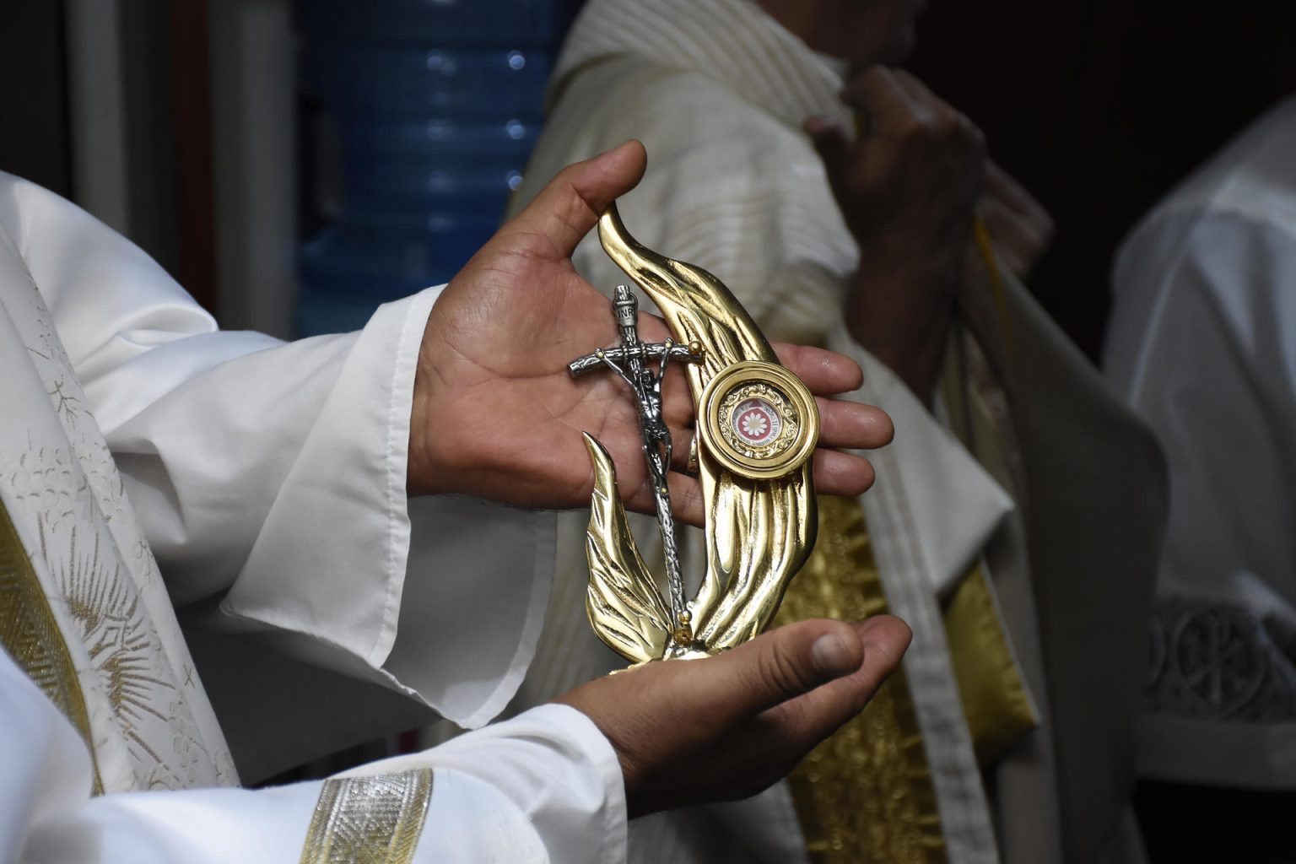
To pick up the circular relic capsule, how wide is it across, in inches? Roughly is fine. Leave out the unit. 2
Let's figure out how wide the silver crucifix is. [inches] Roughly is fine. Leave out the unit. 2
Please work out how wide the flame-shaped gold sculpture is. [inches] Roughly is fine. Leave out the unit. 3
how long the silver crucifix is, in inches? Roughly is fine. Leave out the unit. 6
